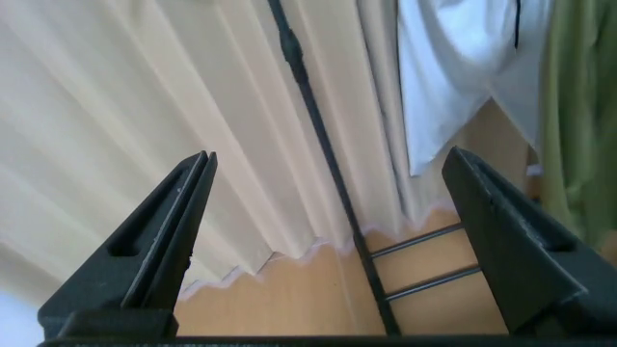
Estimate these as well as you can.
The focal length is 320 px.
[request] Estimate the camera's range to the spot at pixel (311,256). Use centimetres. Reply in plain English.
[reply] From the viewpoint of this photo, the spot at pixel (311,256) is 123.0 cm away.
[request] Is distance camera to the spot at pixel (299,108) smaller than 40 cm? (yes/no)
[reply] No
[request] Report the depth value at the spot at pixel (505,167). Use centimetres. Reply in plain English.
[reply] The spot at pixel (505,167) sits 103.6 cm from the camera.
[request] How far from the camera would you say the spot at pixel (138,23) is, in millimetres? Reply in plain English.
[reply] Measured from the camera, the spot at pixel (138,23) is 662 mm away.
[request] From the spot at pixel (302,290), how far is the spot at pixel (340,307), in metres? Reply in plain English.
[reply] The spot at pixel (302,290) and the spot at pixel (340,307) are 0.162 m apart.
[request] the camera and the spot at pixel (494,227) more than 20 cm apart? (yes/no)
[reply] No
